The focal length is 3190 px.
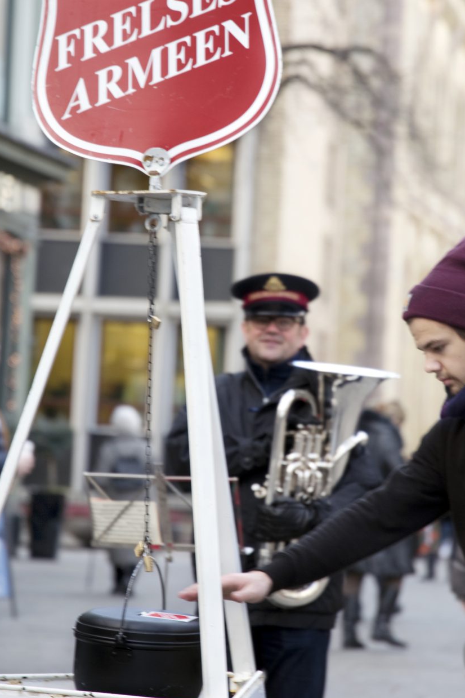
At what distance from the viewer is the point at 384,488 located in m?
8.40

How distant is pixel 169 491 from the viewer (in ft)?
31.8

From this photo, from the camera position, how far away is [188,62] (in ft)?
27.8

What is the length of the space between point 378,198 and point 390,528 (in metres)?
60.4

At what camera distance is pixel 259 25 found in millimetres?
8452

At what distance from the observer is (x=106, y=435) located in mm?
55916

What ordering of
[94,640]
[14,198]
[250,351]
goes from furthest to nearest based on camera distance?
1. [14,198]
2. [250,351]
3. [94,640]

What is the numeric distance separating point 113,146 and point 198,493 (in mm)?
1063

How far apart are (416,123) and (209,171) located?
11.6 meters

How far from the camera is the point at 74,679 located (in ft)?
27.3

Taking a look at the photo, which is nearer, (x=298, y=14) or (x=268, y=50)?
(x=268, y=50)

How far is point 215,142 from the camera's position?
331 inches

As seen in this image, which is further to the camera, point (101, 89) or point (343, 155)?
point (343, 155)

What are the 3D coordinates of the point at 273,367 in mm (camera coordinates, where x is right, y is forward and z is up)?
(144, 11234, -63)

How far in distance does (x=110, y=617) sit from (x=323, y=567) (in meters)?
0.58

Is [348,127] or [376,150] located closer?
[376,150]

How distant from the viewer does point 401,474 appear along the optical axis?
328 inches

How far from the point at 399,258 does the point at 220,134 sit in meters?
63.4

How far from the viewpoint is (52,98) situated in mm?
8652

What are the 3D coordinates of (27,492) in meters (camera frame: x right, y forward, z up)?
(-2.70, 42.10, -1.88)

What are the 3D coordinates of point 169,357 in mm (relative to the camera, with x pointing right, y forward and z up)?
(-1133, 57655, -152)

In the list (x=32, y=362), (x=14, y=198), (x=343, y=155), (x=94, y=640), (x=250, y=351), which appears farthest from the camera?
(x=343, y=155)

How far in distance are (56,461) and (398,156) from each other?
23.5 m
